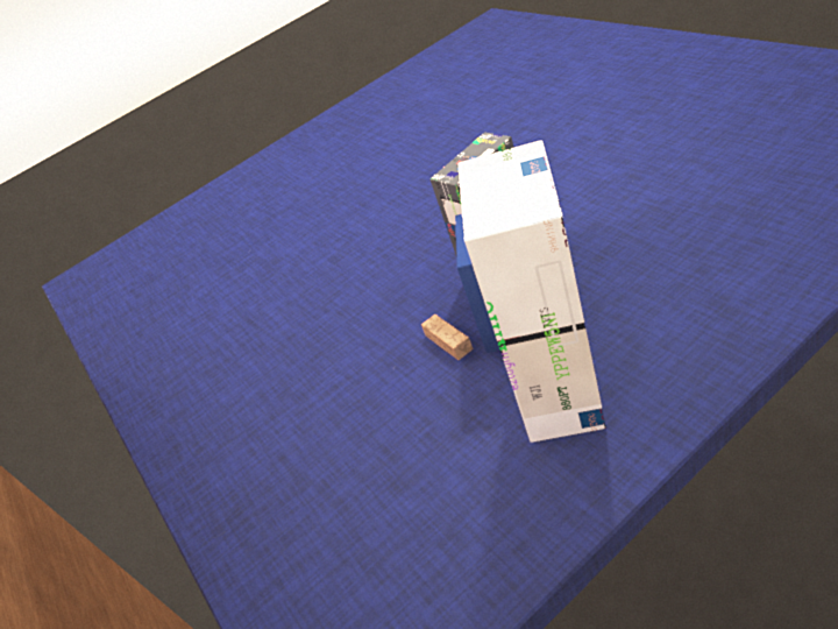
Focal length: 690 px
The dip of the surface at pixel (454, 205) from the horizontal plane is 90°.
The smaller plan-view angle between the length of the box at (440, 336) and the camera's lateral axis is 54°.
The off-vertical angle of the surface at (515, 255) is 0°.
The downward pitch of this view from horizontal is 39°.
